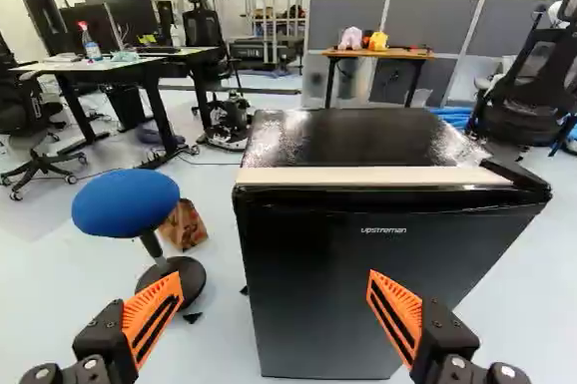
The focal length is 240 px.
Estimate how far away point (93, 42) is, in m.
1.612
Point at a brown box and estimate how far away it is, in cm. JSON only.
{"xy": [184, 225], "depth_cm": 125.0}
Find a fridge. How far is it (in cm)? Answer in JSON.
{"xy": [327, 240], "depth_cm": 39.5}
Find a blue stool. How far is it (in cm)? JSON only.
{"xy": [126, 202], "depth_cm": 68.5}
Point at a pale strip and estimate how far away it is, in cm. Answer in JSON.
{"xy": [371, 177], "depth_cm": 37.6}
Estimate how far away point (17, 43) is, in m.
3.468
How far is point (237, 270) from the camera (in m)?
1.254
